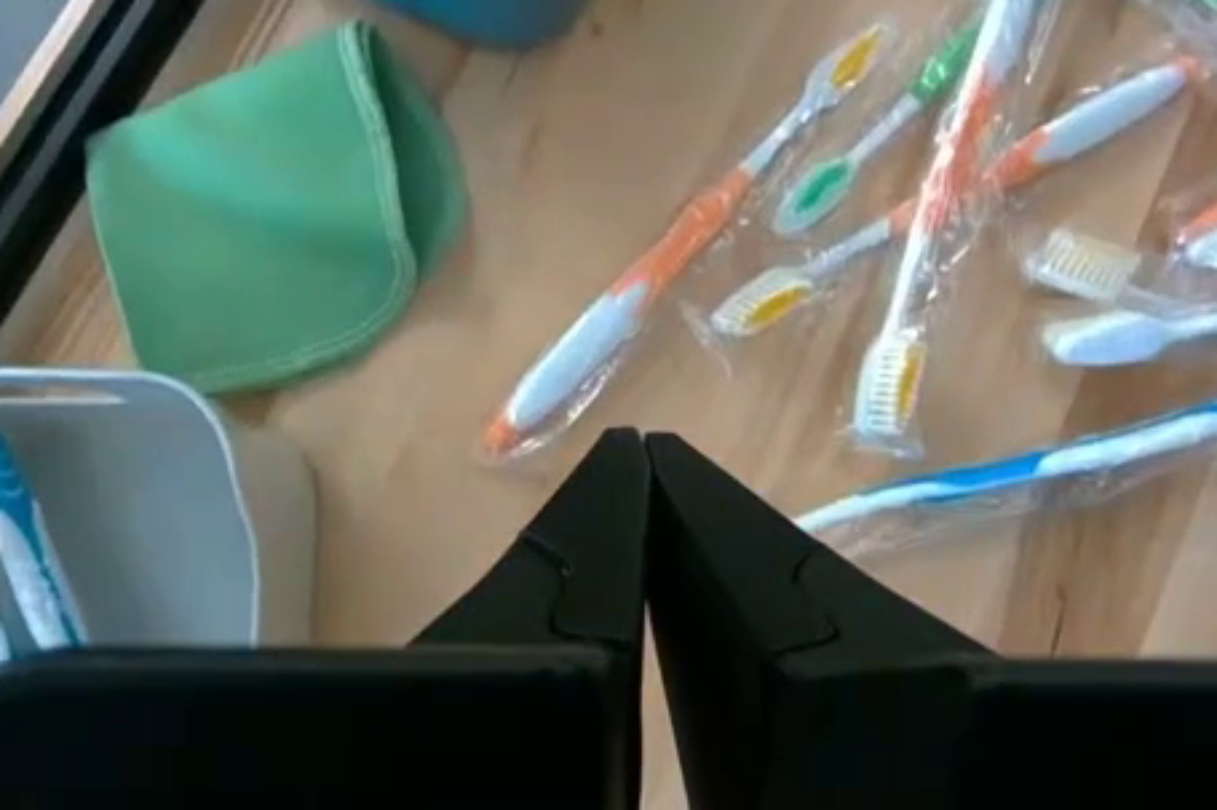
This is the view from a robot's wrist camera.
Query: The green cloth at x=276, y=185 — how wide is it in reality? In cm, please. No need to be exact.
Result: 11 cm.
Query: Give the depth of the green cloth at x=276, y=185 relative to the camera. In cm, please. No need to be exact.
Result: 27 cm.
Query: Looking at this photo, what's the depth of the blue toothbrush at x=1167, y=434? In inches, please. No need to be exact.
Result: 10 in.
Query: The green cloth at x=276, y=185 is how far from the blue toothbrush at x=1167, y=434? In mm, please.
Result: 278 mm.
